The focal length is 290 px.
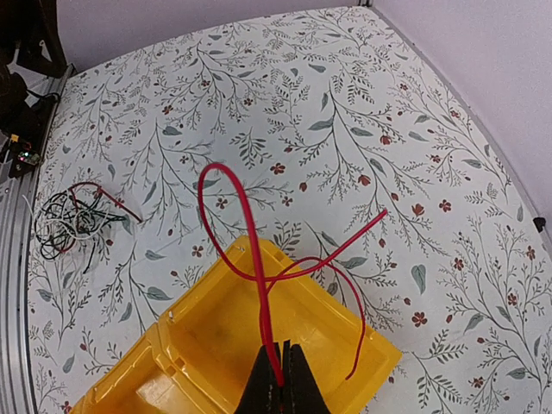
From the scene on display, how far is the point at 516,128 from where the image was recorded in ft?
1.083

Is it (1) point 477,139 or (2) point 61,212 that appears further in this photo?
(1) point 477,139

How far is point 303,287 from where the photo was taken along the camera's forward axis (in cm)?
21.5

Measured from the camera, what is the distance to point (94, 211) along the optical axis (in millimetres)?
337

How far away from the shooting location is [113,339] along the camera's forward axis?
26.7 cm

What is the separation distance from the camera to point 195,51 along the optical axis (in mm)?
487

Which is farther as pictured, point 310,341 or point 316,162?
point 316,162

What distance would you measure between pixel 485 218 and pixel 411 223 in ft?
0.361

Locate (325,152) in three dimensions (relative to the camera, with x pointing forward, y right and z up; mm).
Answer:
(363, 61, 67)

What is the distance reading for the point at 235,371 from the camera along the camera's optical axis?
24.9 cm

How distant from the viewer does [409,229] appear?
31.0 cm

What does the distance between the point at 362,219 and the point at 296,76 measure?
0.256m

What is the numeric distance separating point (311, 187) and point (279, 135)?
0.288 feet

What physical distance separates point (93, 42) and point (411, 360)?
2.668 feet

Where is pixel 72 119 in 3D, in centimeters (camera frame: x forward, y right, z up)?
(43.2, -37.5, 15.7)

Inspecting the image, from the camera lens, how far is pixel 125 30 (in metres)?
0.519

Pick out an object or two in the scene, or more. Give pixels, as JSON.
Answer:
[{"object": "single red cable", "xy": [257, 268]}]

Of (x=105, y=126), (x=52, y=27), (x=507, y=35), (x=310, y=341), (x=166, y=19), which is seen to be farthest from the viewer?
(x=166, y=19)
